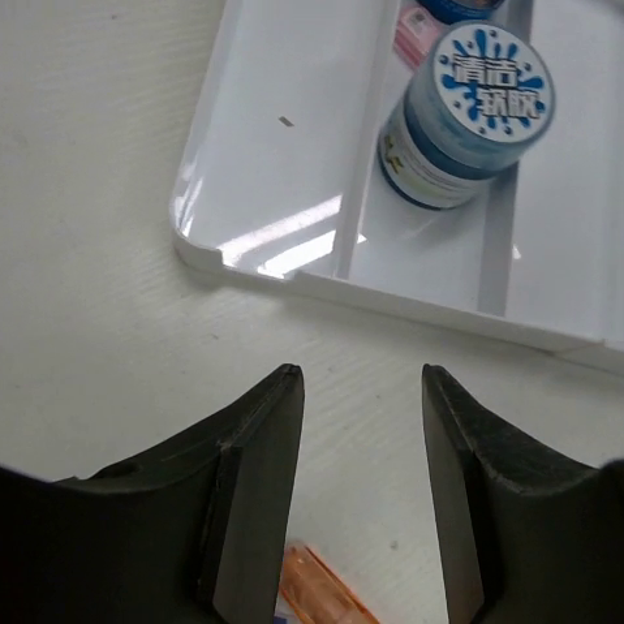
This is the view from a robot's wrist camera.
Query: Measure the width of the round jar at (477, 103) from the image. Measure in centimeters. Round it. Don't use digits.
Result: six centimetres
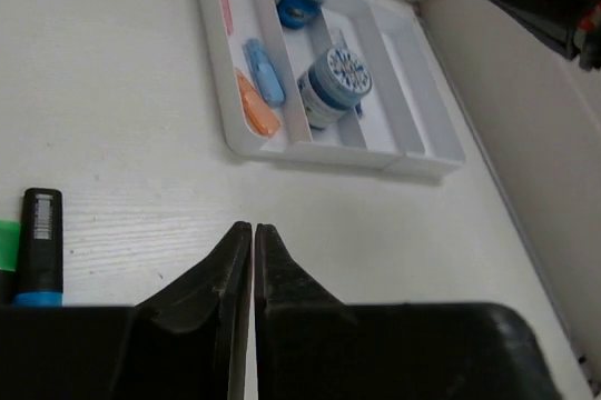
Query: Measure the width of the round blue-lidded jar at (336, 82) from the image. Measure in centimeters. Round it. Don't use digits.
Result: eight centimetres
